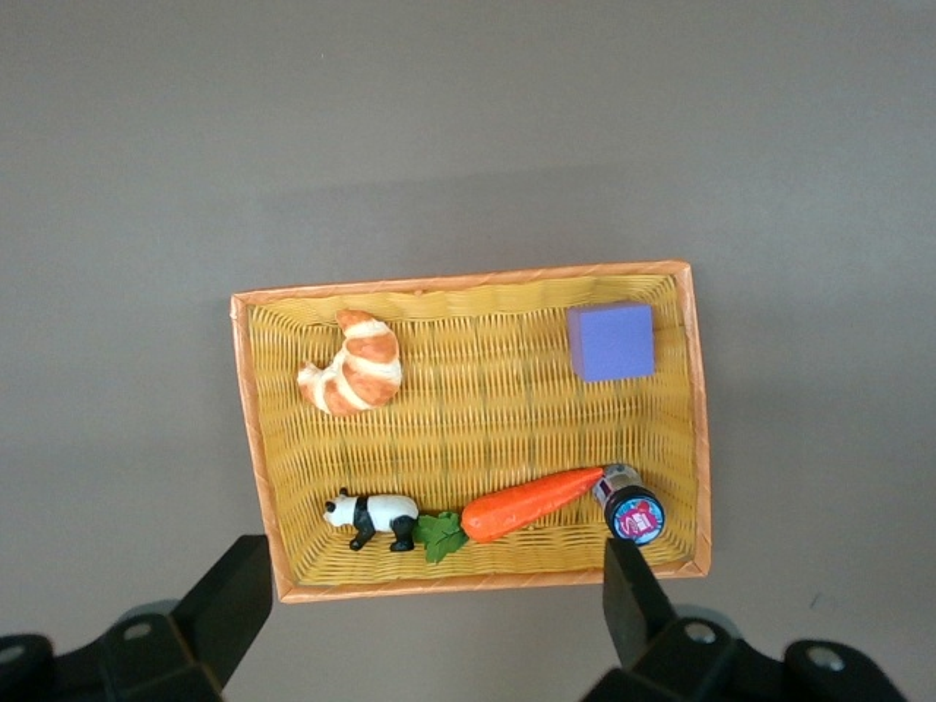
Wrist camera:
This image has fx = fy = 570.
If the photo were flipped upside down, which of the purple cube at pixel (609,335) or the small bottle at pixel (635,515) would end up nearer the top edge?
the small bottle

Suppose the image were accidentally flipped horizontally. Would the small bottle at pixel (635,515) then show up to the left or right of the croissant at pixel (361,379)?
left

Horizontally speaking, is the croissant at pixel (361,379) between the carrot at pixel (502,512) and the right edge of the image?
no

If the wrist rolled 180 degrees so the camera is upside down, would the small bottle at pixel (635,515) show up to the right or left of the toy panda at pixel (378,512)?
left

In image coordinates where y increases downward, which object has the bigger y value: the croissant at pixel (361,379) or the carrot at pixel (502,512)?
the carrot

